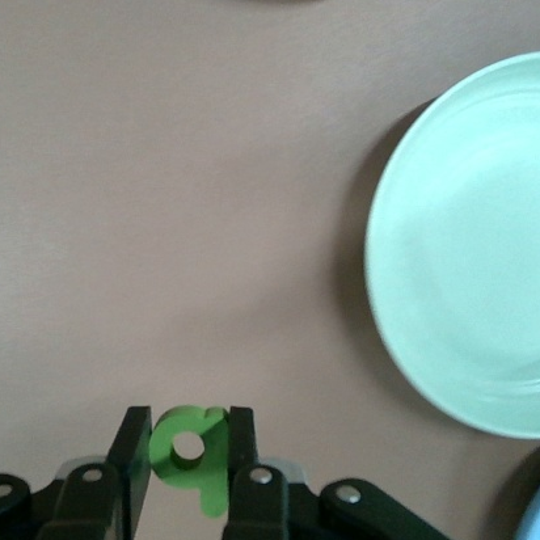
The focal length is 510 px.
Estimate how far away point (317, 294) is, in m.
0.28
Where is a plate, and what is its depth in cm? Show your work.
Pixel: (500, 241)
Edges: (500, 63), (500, 433)
Size in pixels = 433 - 63 = 370 px
Real size ~ 18.7 cm
Depth = focal length * real size / size in pixels = 510 * 18.7 / 370 = 25.8 cm
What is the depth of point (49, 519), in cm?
11.2
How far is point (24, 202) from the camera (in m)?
0.26
